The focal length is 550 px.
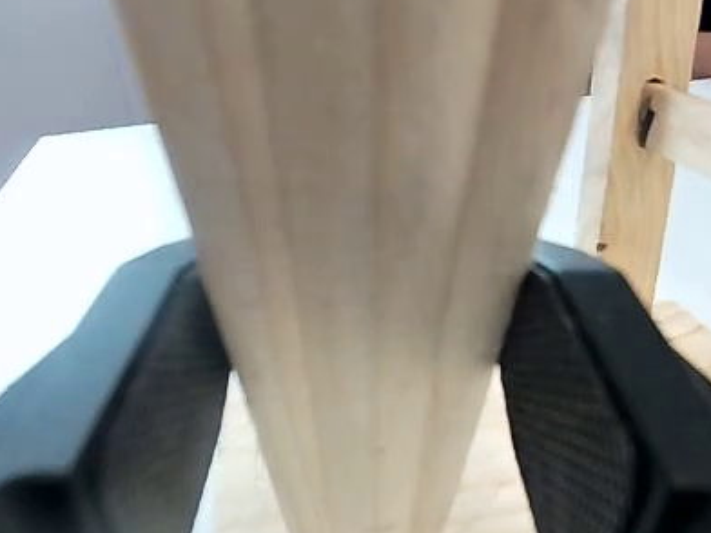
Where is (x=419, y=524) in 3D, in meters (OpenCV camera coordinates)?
(0.014, 0.057, 0.126)

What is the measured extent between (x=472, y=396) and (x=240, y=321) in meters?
0.04

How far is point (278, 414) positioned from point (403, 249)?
0.135 ft

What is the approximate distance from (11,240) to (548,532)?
1.622 feet

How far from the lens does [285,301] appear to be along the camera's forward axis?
70 millimetres

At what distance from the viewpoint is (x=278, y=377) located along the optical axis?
8.3 centimetres

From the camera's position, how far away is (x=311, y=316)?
0.07m

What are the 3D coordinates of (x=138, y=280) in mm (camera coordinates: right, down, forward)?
(-27, 2, 70)

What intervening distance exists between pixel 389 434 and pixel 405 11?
0.07m

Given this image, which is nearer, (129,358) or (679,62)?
(129,358)

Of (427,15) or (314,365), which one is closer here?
(427,15)

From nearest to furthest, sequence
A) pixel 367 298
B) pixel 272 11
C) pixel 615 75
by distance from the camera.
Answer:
pixel 272 11, pixel 367 298, pixel 615 75

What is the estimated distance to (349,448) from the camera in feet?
0.32

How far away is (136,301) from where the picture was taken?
0.217 ft

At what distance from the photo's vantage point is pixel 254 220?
6.1cm

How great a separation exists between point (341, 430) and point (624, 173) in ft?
0.53

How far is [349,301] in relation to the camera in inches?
2.77

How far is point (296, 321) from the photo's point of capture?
0.240 ft

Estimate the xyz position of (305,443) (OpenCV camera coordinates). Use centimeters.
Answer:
(-0.9, 3.0, 9.7)

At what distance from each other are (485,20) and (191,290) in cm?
4.7

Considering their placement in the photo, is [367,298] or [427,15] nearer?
[427,15]

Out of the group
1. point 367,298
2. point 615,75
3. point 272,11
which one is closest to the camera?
point 272,11

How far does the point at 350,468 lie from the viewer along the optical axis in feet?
0.34
